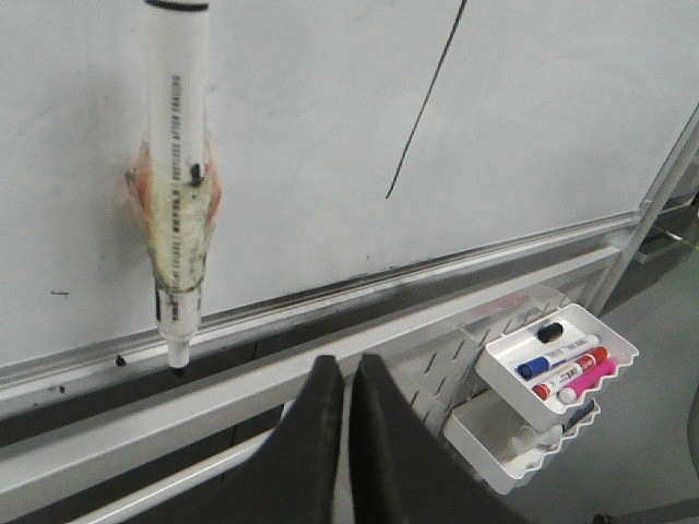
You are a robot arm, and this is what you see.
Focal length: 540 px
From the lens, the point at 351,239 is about 0.262m away.
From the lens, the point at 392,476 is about 0.070m away.
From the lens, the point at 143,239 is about 0.181m away.
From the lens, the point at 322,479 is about 0.069m away.
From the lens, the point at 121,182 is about 0.166m away.
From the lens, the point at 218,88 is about 0.173m away.
